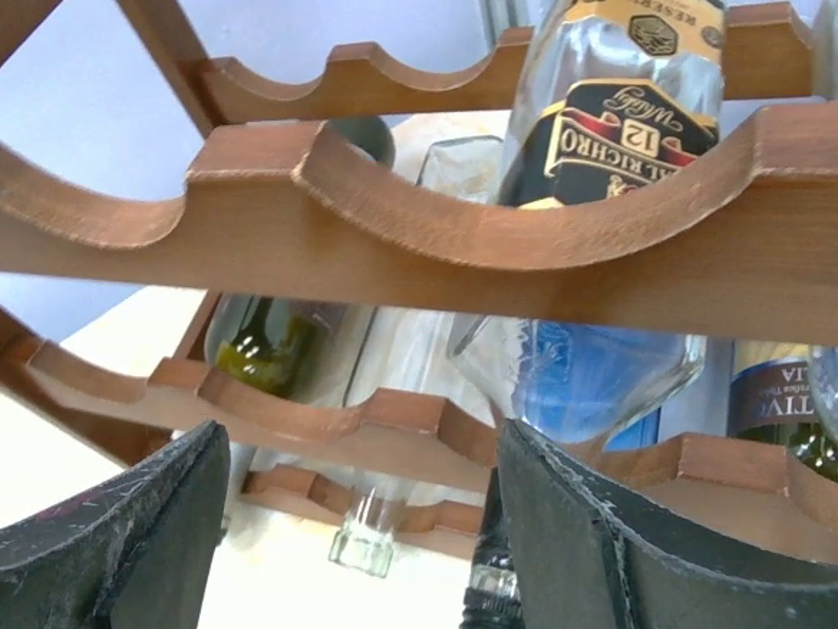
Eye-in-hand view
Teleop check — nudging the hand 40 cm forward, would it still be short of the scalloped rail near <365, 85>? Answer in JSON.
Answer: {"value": false}
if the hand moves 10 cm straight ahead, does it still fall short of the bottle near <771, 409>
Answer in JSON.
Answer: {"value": false}
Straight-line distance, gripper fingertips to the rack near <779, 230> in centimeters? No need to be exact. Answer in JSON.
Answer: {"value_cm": 9}
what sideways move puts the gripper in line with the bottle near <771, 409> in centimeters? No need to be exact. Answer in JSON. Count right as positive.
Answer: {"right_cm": 16}
